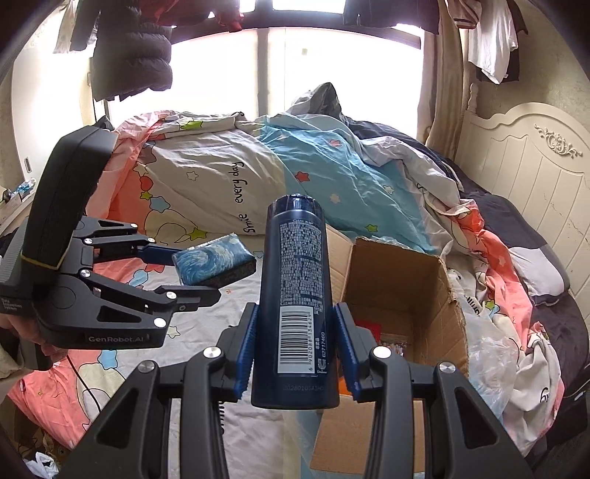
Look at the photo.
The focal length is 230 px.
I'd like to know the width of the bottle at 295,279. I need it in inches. About 1.5 inches
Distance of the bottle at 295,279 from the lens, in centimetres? About 11.2 centimetres
